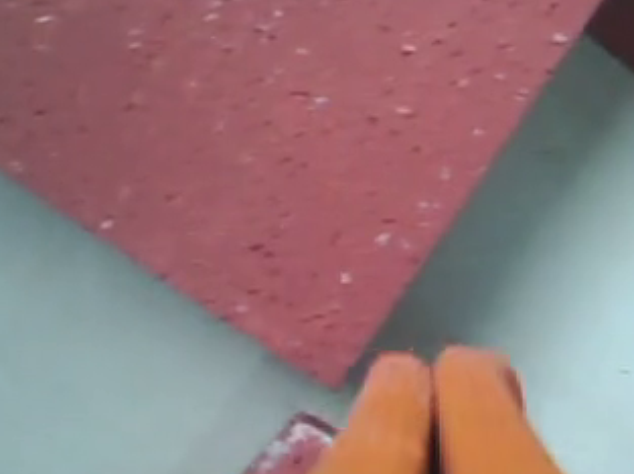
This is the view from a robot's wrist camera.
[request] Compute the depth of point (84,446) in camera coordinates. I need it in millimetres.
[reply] 252 millimetres
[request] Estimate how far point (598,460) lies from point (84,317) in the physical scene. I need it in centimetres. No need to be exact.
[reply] 13 centimetres
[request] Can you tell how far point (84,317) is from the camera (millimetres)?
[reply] 254 millimetres
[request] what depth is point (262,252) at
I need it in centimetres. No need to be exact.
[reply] 21 centimetres
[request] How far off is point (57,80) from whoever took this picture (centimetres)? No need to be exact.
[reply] 21 centimetres
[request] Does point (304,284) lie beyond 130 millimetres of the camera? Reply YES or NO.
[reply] YES
